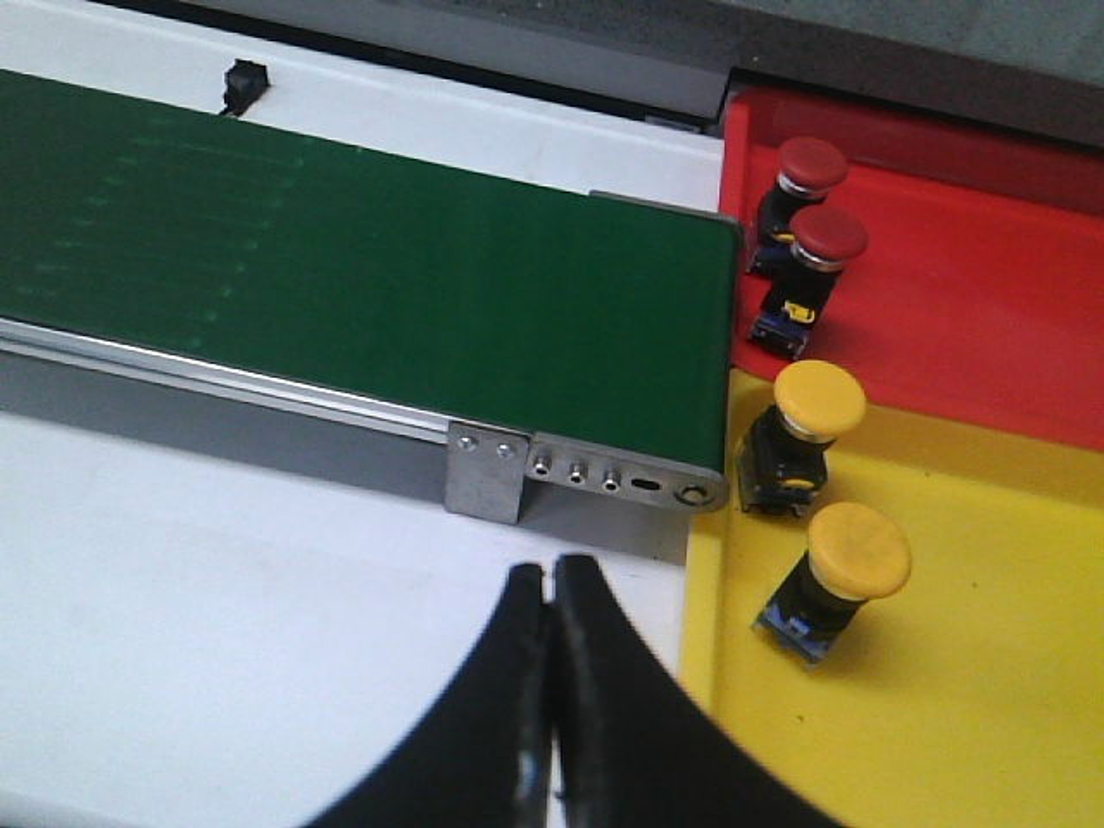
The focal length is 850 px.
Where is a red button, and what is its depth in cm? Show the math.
Location: (830, 233)
Endpoints: (794, 233), (866, 233)
Apparent size = 866 − 794 = 72 px
Physical size ≈ 3.4 cm
Distance from the camera = focal length × physical size ÷ apparent size = 850 × 3.4 ÷ 72 = 40.1 cm
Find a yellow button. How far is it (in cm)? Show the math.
Location: (859, 559)
Endpoints: (809, 551), (909, 551)
Apparent size = 909 − 809 = 100 px
Physical size ≈ 3.6 cm
Distance from the camera = focal length × physical size ÷ apparent size = 850 × 3.6 ÷ 100 = 30.6 cm
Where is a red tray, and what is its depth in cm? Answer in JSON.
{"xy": [968, 318], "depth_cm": 49.1}
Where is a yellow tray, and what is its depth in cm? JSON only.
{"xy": [953, 708], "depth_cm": 35.0}
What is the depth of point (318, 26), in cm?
58.8
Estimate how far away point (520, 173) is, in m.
0.54
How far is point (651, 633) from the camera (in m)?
0.36
